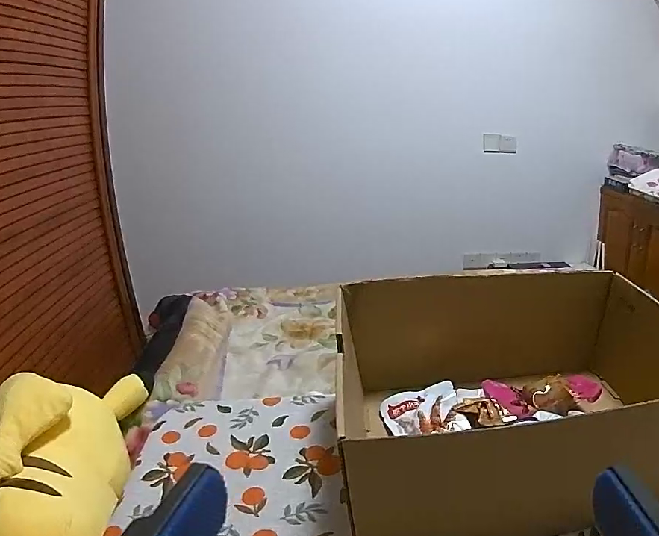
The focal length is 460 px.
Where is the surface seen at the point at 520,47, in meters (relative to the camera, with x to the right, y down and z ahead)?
(0.862, -1.112, 1.913)

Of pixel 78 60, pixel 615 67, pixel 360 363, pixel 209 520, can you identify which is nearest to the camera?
pixel 209 520

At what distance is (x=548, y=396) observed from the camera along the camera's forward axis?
15.28 inches

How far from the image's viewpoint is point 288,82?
199.7cm

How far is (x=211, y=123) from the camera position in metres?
2.052

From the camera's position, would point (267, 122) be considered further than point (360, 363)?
Yes

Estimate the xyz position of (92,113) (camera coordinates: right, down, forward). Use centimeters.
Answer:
(-64.6, -42.9, 107.2)

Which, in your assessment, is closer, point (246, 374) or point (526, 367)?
point (526, 367)

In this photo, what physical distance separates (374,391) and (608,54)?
2.332 metres

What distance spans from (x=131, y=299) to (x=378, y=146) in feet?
4.323

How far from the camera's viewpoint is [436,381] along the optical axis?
1.557ft

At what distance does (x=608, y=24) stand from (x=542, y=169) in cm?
91.9

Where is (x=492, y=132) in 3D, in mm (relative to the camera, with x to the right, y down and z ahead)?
(757, -678, 2061)

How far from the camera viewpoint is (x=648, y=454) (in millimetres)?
236

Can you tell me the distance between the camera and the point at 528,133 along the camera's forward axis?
205.4 cm

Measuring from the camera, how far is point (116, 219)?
1228 millimetres

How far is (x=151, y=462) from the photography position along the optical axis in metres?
0.396

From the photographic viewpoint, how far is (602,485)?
8.6cm

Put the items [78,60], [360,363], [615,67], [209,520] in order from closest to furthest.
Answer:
1. [209,520]
2. [360,363]
3. [78,60]
4. [615,67]

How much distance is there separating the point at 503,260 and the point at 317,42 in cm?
143.0

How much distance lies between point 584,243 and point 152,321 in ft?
7.050

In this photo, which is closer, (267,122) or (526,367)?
(526,367)

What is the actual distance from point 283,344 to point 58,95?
877mm
